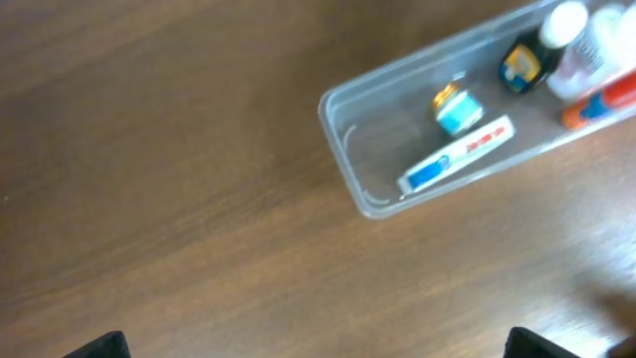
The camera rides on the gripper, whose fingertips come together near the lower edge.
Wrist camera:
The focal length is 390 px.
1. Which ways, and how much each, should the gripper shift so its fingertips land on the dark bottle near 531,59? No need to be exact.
Shift 0.21 m right, 0.04 m up and 0.35 m forward.
